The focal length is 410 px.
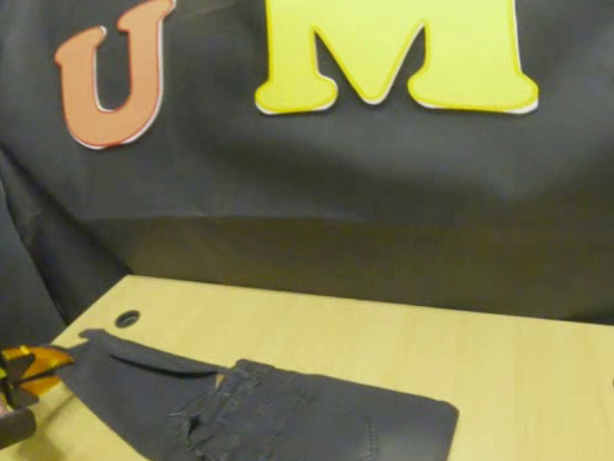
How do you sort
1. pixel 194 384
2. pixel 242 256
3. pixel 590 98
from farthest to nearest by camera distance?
pixel 242 256, pixel 194 384, pixel 590 98

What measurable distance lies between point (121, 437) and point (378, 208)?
1.606 feet

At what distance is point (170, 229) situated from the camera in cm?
72.0

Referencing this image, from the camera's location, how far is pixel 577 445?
1.018ft

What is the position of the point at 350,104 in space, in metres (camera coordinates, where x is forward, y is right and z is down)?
(0.476, 0.046, -0.179)

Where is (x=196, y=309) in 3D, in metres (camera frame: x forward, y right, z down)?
(0.711, -0.207, 0.155)

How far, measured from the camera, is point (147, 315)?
71.9 centimetres

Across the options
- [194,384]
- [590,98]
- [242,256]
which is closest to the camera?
[590,98]

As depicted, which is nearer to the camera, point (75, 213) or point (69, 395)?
point (69, 395)

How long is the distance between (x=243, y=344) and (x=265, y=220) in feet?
0.711

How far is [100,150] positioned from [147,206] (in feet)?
0.554

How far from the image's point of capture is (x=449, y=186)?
0.463m

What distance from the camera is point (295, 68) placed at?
1.580 ft

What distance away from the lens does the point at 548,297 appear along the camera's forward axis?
49.7cm

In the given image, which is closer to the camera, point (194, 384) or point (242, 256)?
point (194, 384)

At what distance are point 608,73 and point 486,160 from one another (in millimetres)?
196

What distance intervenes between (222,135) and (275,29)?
0.194m

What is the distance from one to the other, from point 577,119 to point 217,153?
0.485 m

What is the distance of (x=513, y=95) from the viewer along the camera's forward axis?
1.262 ft

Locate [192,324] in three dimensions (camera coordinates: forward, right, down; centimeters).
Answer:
(66.8, -20.4, 17.5)

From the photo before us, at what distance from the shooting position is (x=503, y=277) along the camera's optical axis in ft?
1.673

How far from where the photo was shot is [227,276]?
0.756m

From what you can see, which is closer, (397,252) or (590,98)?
(590,98)
